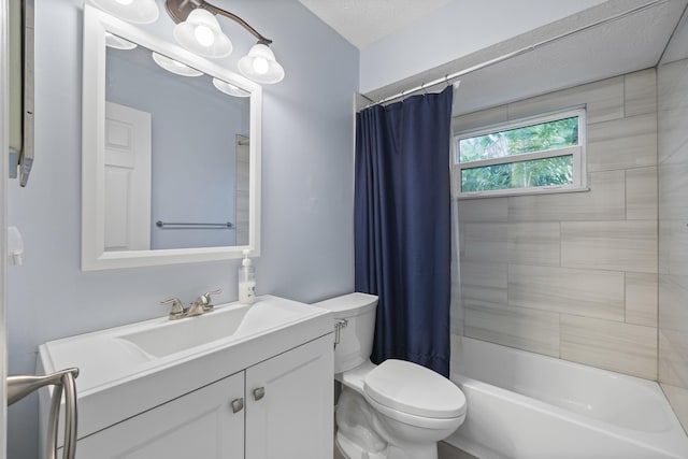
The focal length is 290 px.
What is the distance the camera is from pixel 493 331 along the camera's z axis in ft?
7.02

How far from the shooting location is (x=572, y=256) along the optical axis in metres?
1.86

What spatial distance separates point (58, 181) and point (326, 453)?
1.34 m

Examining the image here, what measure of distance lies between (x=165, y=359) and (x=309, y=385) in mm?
536

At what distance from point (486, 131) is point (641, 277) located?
1294 mm

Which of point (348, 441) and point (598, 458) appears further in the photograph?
point (348, 441)

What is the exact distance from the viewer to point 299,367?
1056 mm

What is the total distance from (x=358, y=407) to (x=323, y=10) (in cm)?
223

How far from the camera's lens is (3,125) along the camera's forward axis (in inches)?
10.6

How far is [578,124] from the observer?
1860mm

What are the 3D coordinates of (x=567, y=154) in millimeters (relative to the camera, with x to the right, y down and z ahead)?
(1429, -482, 1882)

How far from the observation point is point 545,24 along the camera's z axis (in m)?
1.31

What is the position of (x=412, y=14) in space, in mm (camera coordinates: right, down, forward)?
(391, -1233, 1685)

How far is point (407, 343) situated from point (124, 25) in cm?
191

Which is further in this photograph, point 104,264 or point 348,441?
point 348,441

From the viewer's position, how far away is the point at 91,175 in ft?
3.10

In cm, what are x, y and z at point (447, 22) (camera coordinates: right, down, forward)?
(57, -113, 160)

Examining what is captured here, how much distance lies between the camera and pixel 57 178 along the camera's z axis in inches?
35.0

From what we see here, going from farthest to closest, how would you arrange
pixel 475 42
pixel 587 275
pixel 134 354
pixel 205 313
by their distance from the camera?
1. pixel 587 275
2. pixel 475 42
3. pixel 205 313
4. pixel 134 354

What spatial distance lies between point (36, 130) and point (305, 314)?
1.00 metres

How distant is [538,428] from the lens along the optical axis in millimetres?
1282

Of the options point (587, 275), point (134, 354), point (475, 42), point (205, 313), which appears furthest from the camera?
point (587, 275)

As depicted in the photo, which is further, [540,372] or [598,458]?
[540,372]
